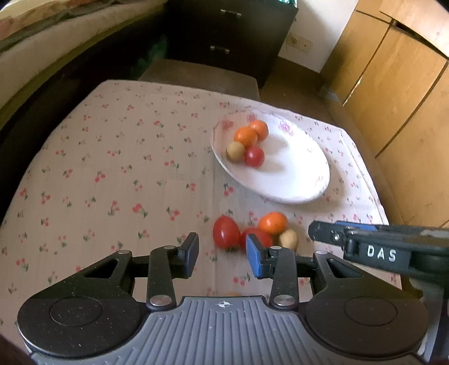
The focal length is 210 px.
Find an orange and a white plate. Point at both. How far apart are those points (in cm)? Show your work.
Orange: pixel (245, 134), depth ≈ 29.1 cm
White plate: pixel (293, 174), depth ≈ 30.9 cm
Difference across the image ≈ 9.3 cm
Depth difference = 30.9 - 29.1 = 1.8 cm
Distance = sqrt(difference across the image^2 + depth difference^2) = sqrt(9.3^2 + 1.8^2) = 9.5 cm
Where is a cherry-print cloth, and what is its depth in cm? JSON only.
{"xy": [128, 173], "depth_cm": 24.1}
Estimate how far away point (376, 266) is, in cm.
9.8
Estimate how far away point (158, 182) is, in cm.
24.6
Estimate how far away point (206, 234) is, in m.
0.225
